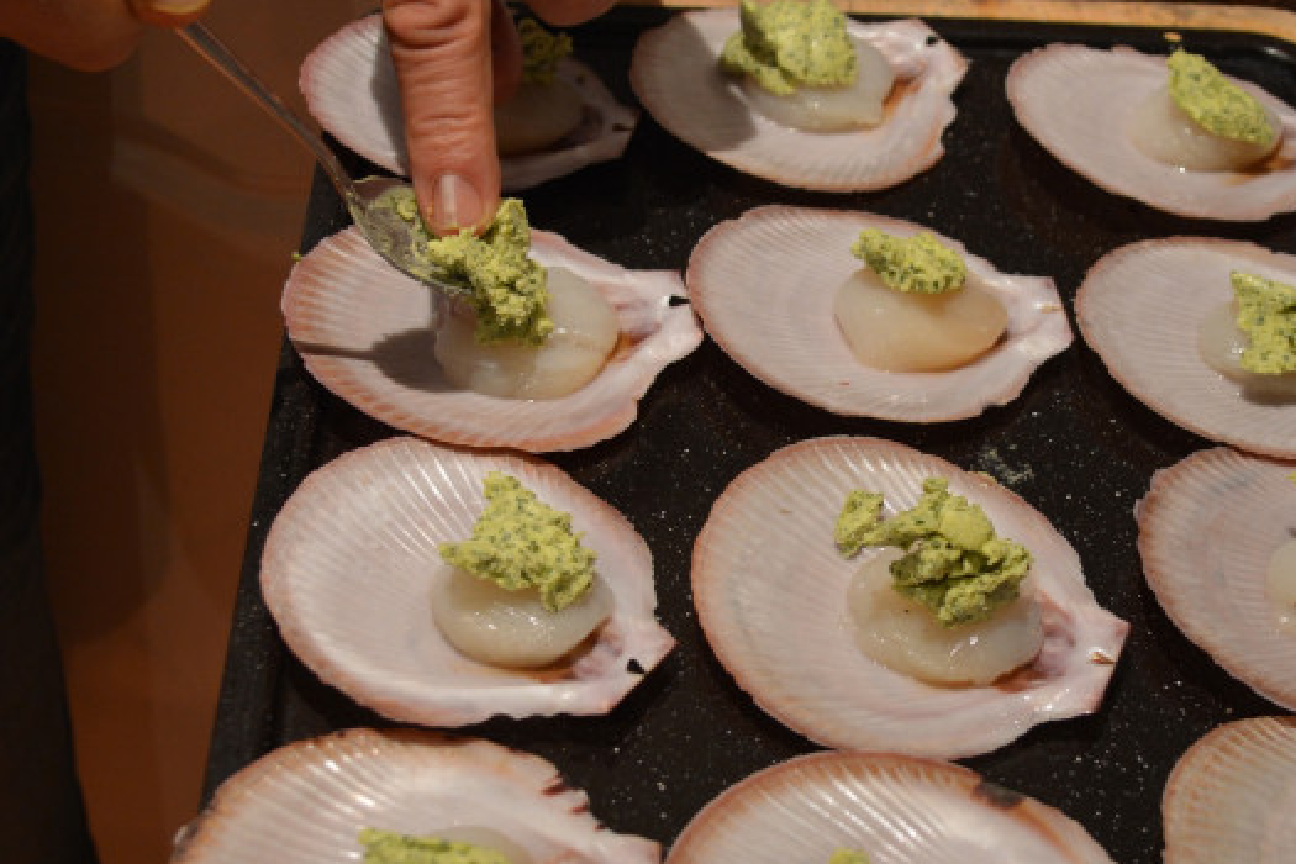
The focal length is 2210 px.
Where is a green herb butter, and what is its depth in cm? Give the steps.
Position in the image: (939, 551)
Opposite edges: (845, 504), (1020, 588)
Span in pixels = sqrt((1020 - 845)^2 + (588 - 504)^2) = 194 px
True span: about 3.7 cm
Depth = focal length * true span / span in pixels = 2210 * 3.7 / 194 = 42.1 cm
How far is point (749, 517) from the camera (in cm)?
44.5
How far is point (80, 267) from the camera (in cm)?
61.6
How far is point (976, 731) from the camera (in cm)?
42.0
